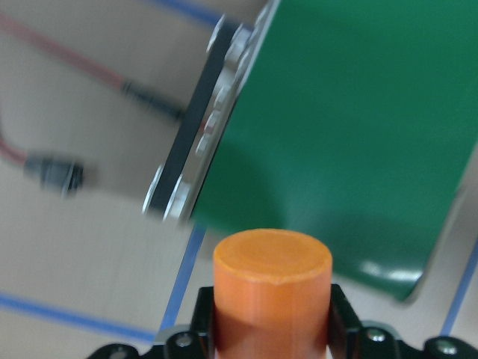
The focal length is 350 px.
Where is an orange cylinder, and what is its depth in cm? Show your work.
Location: (272, 273)
Endpoints: (214, 293), (329, 293)
Apparent span = 329 - 214 = 115 px
Actual span: about 4.2 cm
Depth = focal length * actual span / apparent span = 350 * 4.2 / 115 = 12.8 cm
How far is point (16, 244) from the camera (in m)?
0.257
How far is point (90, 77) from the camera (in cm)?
25.2
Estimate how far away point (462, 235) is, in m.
0.302
